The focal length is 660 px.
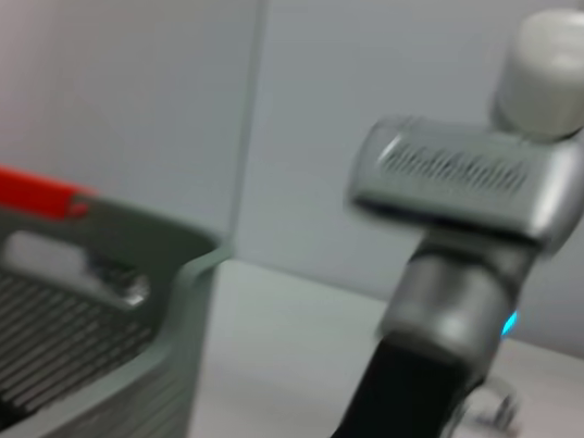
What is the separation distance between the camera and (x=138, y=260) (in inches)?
15.56

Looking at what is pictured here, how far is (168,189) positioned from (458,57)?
39.1 cm

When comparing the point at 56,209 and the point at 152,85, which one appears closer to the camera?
the point at 56,209

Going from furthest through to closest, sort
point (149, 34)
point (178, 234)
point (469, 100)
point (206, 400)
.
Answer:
point (469, 100), point (149, 34), point (206, 400), point (178, 234)

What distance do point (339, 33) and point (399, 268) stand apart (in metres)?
0.321

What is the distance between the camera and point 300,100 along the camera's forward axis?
89.4 centimetres

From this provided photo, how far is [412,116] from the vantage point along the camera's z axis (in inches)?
33.75

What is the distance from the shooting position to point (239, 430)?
0.528 meters

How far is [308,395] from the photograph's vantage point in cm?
60.8

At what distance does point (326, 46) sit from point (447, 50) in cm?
15.3

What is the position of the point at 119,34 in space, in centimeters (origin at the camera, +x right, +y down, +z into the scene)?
(-16.1, -17.3, 61.6)

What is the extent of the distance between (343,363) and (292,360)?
0.055 meters

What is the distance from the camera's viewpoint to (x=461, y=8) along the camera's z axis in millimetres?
818

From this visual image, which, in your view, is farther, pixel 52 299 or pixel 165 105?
pixel 165 105

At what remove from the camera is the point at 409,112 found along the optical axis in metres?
0.857

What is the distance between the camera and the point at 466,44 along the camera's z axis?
32.41 inches

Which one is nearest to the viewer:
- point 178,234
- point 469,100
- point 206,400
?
point 178,234

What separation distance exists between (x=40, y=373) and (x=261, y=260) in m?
0.534

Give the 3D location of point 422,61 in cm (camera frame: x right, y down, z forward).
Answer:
(16.3, -19.8, 84.1)

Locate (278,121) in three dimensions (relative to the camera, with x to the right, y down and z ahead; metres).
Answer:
(-0.018, -0.135, 0.907)

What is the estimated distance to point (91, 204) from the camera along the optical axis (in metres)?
0.404

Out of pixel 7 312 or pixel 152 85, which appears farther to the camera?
pixel 152 85

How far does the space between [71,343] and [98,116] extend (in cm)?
26.3
